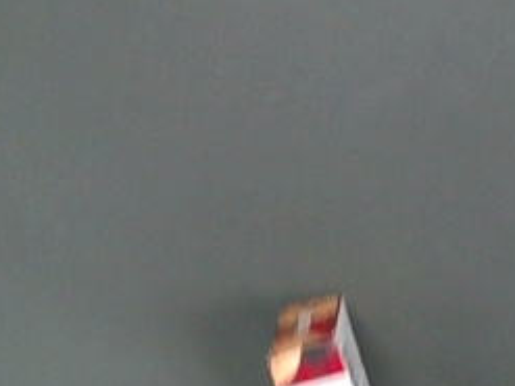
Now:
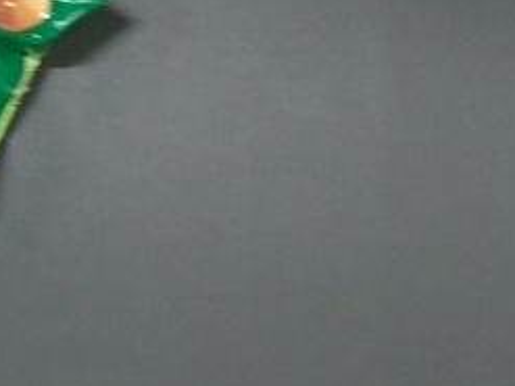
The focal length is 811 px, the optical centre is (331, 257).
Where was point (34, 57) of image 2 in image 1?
out of view
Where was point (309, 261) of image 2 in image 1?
out of view
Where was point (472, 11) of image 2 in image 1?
out of view
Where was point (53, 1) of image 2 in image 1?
out of view
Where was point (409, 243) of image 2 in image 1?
out of view
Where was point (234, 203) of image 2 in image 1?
out of view
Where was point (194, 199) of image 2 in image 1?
out of view
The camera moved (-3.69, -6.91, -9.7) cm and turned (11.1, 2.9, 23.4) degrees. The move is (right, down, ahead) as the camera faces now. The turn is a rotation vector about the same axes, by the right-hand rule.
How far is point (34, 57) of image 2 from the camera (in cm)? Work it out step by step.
Same point in image 1: out of view, so can't triangulate
Depth by eye: about 52.8 cm
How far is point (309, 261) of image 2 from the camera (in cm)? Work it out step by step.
Same point in image 1: out of view, so can't triangulate
Depth by eye: about 56.6 cm
